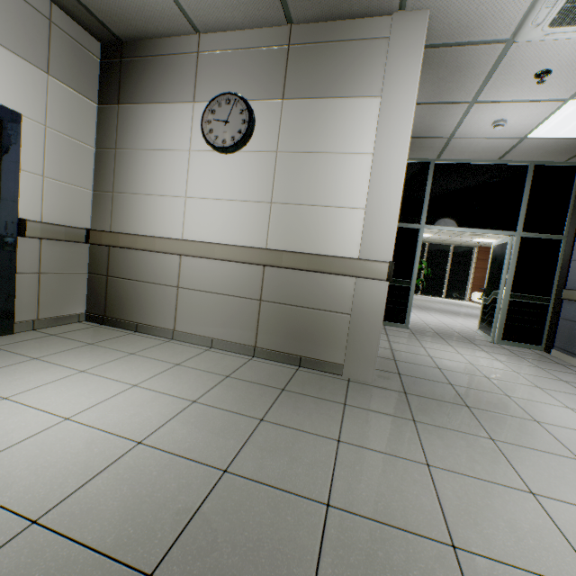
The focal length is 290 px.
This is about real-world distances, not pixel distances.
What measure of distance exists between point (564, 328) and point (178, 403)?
596 cm

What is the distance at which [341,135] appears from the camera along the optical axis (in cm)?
270

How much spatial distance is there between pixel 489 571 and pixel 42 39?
4.98m

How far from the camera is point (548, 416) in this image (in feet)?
8.05

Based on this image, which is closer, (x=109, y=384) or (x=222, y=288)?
(x=109, y=384)

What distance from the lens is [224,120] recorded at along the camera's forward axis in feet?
9.62

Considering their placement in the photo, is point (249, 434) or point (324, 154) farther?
point (324, 154)

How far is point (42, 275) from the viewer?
3094 mm

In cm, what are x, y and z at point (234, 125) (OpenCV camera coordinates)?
(-54, -164, 291)

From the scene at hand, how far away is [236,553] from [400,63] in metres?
3.47

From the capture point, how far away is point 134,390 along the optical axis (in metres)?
2.06

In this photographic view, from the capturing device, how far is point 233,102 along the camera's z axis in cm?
290

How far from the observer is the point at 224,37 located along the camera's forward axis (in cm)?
296

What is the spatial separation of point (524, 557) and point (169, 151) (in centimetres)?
399

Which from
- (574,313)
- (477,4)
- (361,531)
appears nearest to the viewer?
(361,531)

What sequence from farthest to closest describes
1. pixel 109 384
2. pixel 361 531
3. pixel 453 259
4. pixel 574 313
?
1. pixel 453 259
2. pixel 574 313
3. pixel 109 384
4. pixel 361 531

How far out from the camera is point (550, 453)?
74.4 inches

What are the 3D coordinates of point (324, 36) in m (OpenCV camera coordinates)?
(0.34, -2.35, 2.70)

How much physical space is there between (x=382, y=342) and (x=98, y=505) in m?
3.90

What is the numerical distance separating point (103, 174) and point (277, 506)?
386 cm

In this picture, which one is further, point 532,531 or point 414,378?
point 414,378

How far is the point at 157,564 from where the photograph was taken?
0.95m

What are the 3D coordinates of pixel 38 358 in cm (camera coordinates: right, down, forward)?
(-207, 59, 239)
